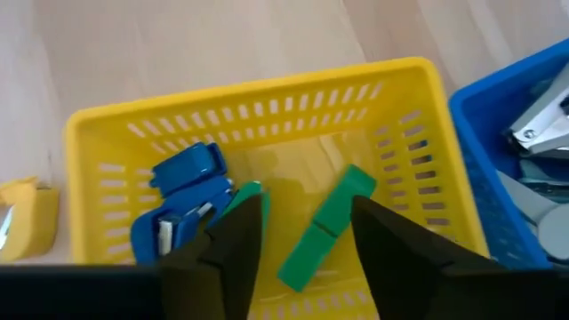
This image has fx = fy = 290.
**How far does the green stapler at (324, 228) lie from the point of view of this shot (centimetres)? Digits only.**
15.5

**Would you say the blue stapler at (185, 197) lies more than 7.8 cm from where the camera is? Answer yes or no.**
yes

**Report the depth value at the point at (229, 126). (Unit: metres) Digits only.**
0.144

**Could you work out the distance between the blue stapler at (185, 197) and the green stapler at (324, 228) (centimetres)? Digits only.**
7.5

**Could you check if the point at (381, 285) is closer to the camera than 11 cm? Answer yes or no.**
yes

